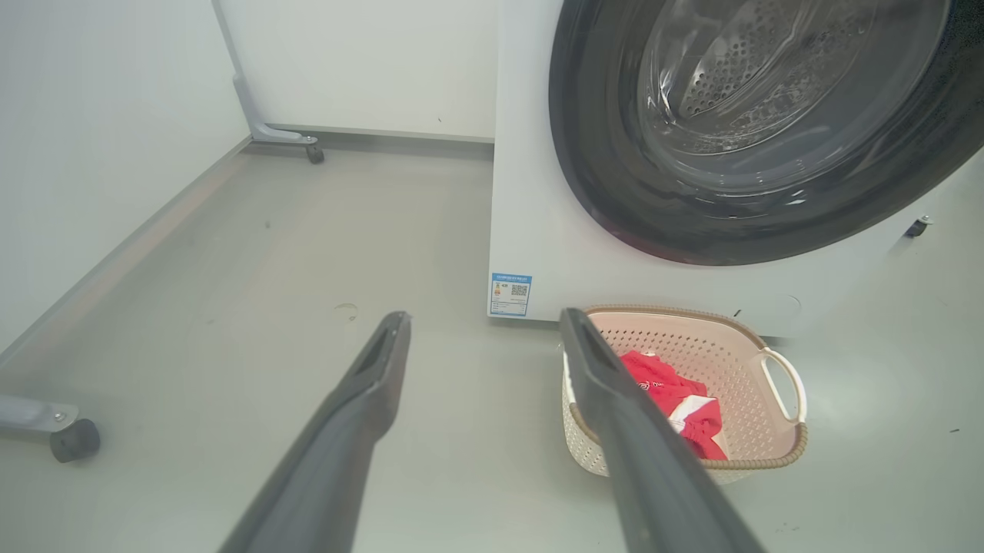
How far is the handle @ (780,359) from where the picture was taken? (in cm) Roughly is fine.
Estimated at 50 centimeters.
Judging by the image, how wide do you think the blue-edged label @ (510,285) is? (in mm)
Looks like 67 millimeters.
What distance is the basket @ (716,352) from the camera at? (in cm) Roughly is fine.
About 61 centimeters from the camera.
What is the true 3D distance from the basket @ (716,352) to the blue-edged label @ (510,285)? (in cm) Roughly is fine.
Just about 35 centimeters.
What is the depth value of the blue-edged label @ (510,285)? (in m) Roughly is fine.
I'd say 0.65 meters.
